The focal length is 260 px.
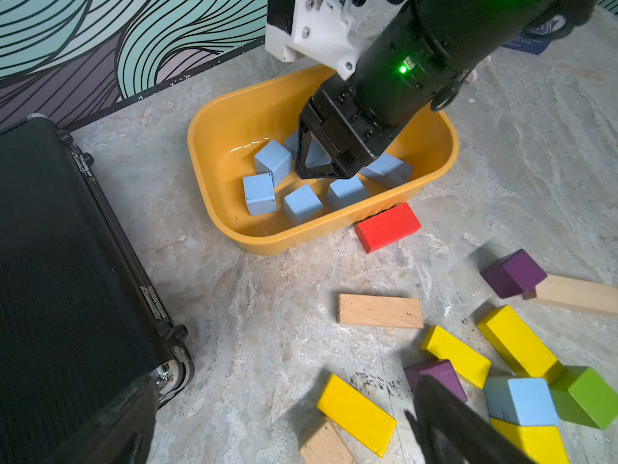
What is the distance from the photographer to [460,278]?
279mm

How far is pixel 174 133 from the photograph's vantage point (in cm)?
32.7

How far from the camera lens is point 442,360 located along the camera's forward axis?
223mm

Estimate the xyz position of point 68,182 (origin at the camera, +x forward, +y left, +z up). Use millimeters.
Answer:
(218, 221, 43)

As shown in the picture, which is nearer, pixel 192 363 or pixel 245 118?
pixel 192 363

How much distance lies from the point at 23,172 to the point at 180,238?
14.9cm

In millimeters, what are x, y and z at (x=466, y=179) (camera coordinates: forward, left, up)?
(326, -182, 57)

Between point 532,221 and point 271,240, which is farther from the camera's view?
point 532,221

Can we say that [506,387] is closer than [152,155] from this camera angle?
Yes

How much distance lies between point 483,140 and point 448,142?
0.409 feet

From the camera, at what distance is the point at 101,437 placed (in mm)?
60

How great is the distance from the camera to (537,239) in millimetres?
301

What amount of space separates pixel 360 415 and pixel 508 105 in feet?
1.326

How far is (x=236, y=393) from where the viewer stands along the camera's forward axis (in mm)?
225

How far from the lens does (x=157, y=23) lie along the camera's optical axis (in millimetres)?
334

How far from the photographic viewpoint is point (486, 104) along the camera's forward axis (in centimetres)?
37.5

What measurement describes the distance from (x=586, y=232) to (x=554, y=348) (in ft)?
0.438

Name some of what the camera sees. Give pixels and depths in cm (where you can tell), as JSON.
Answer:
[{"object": "yellow bowl", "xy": [224, 219]}, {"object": "black case", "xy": [19, 281], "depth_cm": 18.3}, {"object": "red brick", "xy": [388, 227], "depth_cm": 27.8}]
